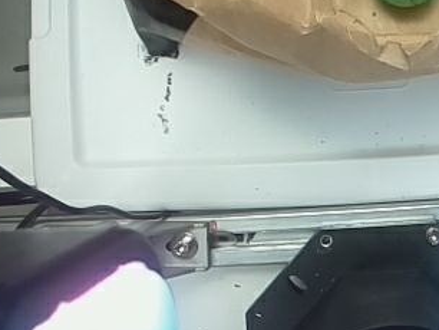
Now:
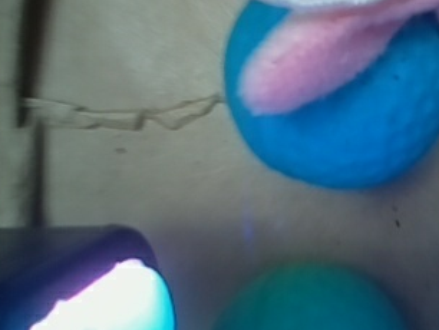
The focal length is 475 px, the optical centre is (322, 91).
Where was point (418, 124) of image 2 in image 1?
out of view
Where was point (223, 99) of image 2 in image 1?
out of view
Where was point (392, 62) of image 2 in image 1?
out of view
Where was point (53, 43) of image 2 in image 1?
out of view
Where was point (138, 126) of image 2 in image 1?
out of view
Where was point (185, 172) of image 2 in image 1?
out of view
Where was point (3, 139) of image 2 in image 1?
out of view
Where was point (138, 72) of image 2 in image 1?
out of view
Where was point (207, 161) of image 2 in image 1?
out of view
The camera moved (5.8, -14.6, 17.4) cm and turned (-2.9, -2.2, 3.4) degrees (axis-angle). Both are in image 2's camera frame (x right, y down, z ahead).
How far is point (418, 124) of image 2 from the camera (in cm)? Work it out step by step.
Same point in image 1: out of view, so can't triangulate
Depth by eye ≈ 7.2 cm
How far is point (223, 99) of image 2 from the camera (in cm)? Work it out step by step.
Same point in image 1: out of view, so can't triangulate
Depth by eye ≈ 10.7 cm
